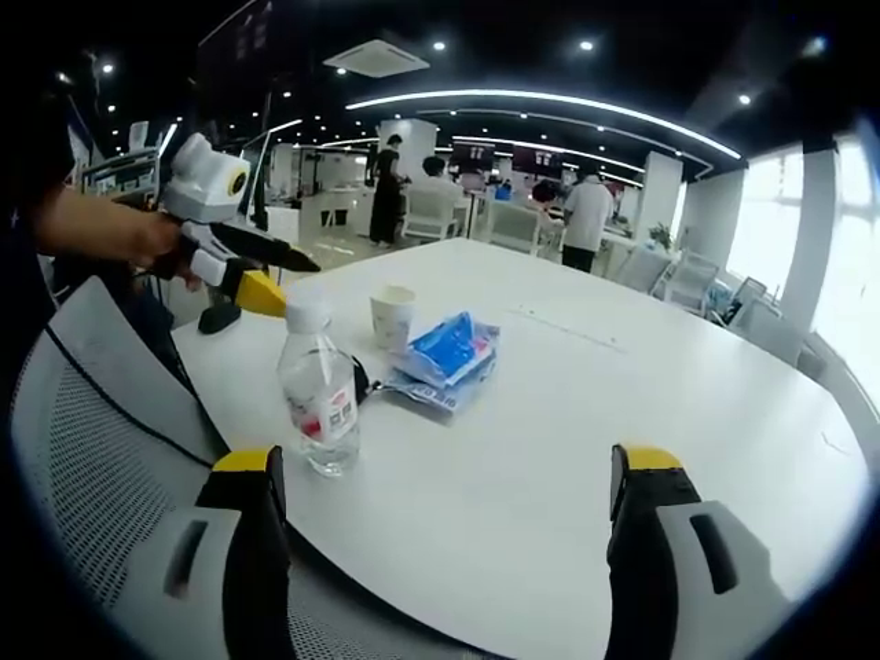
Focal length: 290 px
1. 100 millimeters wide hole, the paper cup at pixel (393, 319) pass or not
yes
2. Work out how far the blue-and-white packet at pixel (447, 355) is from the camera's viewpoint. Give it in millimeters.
384 millimeters
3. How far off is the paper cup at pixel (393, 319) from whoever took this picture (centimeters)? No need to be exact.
42 centimeters
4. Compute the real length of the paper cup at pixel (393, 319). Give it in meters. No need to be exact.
0.10 meters
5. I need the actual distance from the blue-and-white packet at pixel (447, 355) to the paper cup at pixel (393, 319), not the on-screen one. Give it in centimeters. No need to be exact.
10 centimeters
